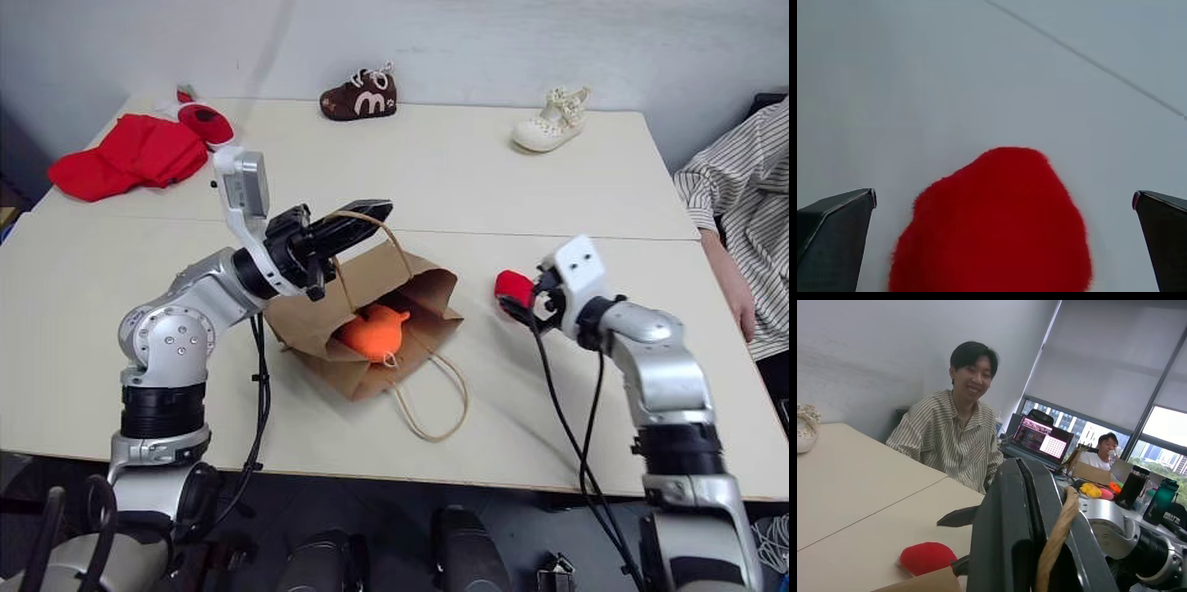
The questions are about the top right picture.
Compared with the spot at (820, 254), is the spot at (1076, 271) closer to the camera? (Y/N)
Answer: N
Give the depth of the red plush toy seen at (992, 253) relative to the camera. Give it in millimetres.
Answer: 107 mm
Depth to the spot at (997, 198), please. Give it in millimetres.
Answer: 122 mm
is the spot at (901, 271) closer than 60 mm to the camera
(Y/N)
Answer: N
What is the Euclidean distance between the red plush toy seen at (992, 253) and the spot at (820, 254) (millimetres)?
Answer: 54 mm
